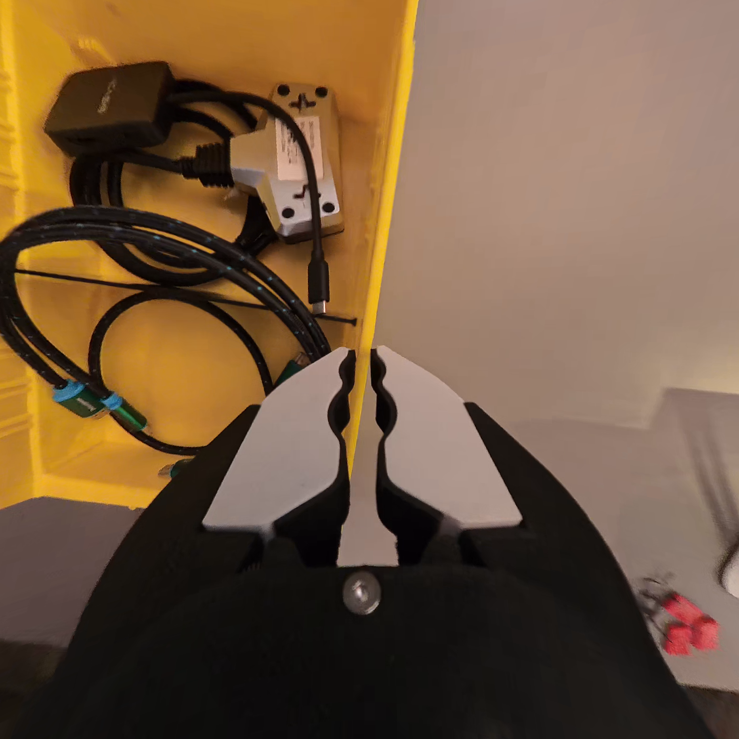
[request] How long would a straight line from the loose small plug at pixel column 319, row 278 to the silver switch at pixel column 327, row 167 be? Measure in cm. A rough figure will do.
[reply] approximately 7 cm
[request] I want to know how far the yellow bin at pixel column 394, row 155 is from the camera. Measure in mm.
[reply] approximately 128 mm
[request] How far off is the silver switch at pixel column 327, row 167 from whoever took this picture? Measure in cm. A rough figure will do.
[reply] approximately 18 cm
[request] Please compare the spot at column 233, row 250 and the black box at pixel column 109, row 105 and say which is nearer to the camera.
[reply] the spot at column 233, row 250
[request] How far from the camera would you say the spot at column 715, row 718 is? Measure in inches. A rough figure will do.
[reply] approximately 29 in
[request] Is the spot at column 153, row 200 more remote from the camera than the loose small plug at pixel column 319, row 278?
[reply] yes
